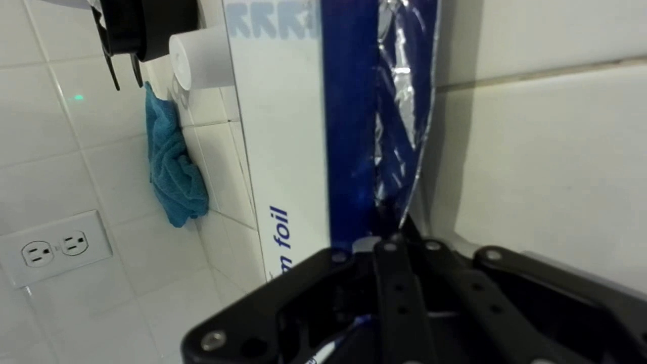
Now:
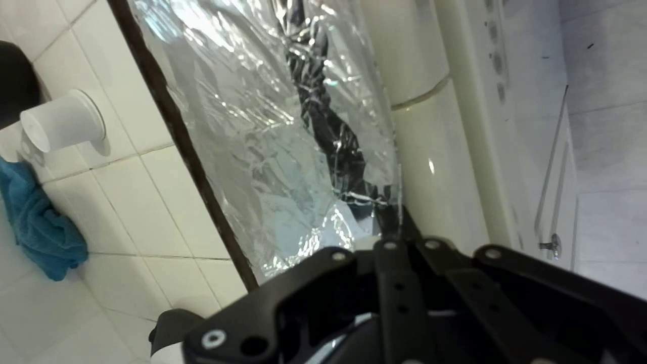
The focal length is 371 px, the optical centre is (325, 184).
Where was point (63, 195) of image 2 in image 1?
[198, 144]
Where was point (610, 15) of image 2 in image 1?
out of view
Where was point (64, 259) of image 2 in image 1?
[186, 208]
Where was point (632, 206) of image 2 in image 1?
out of view
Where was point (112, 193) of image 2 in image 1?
[245, 153]
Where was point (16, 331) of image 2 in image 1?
[133, 265]
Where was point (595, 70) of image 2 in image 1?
out of view
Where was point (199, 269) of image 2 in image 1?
hidden
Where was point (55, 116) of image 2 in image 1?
[204, 46]
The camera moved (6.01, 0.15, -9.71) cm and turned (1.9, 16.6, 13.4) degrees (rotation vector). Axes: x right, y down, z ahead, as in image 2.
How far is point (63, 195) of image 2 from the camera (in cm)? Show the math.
In image 1: (198, 144)
Lens distortion: small
Corrected for the turn = (198, 144) rotated by (-1.9, -16.6, -13.4) degrees = (56, 200)
Parallax in x = 56 - 63 = -7 px, too small to triangulate
Depth by eye ≈ 49.2 cm
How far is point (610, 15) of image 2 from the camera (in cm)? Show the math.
In image 1: out of view, so can't triangulate
Depth by eye ≈ 80.1 cm
